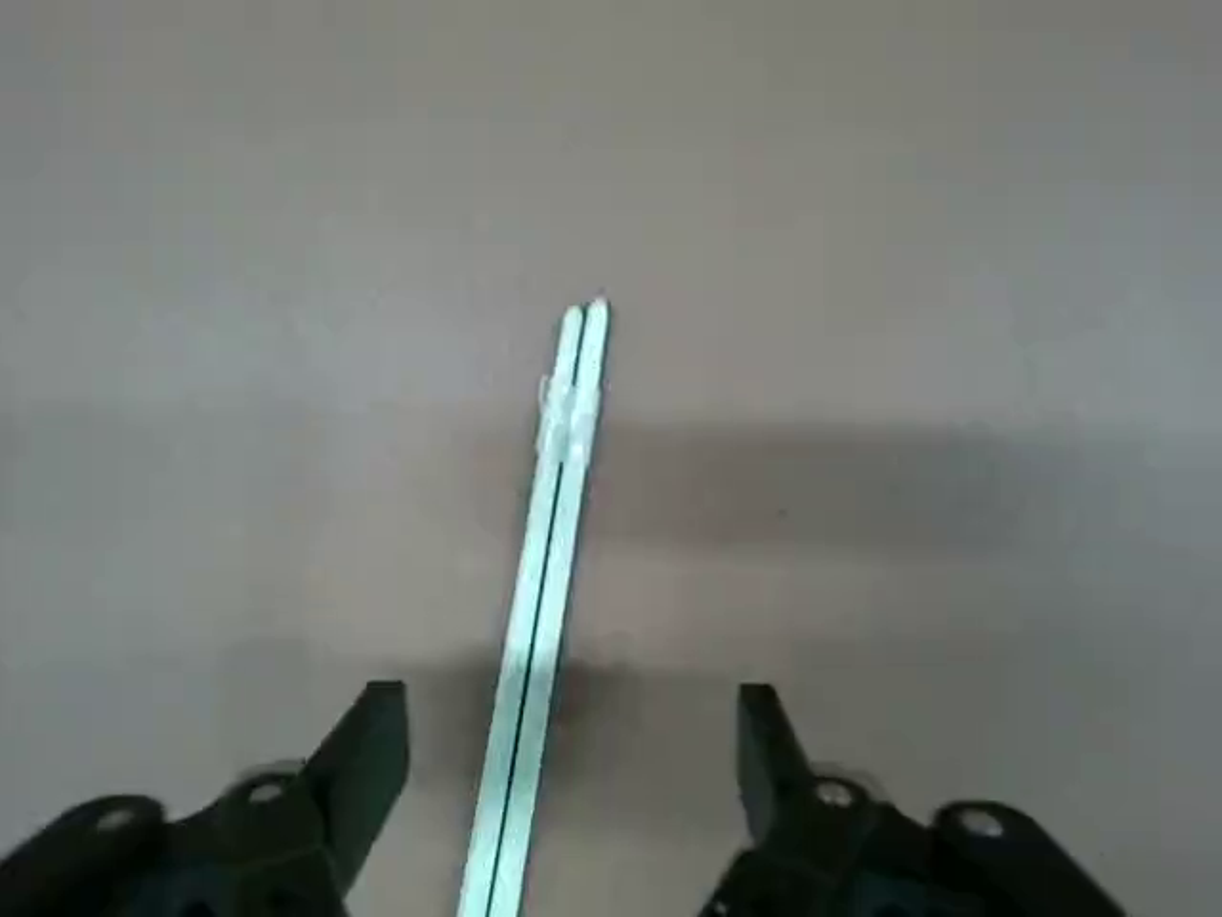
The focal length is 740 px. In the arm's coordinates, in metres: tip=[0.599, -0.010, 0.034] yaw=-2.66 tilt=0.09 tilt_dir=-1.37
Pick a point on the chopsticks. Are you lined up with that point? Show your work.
Chopsticks: pixel (550, 553)
Going straight down, the gripper lands at: (581, 659)
Offset right in the image: about -0.008 m
Offset up in the image: about 0.028 m
Image right, in the arm's axes = (cos(yaw), sin(yaw)) = (cos(-2.66), sin(-2.66)) = (-0.886, -0.463)
Image up, in the arm's axes = (-sin(yaw), cos(yaw)) = (0.463, -0.886)
Move = offset right * image right + offset up * image up = -0.008 * (-0.886, -0.463) + 0.028 * (0.463, -0.886) = (0.020, -0.021) m
Goal = tip + move = (0.599, -0.010) + (0.020, -0.021) = (0.619, -0.031) m
Length of the move = sqrt(0.020^2 + (-0.021)^2) = 0.029 m
Lined up (within 0.02 m)? 0.029 >= 0.02, so no
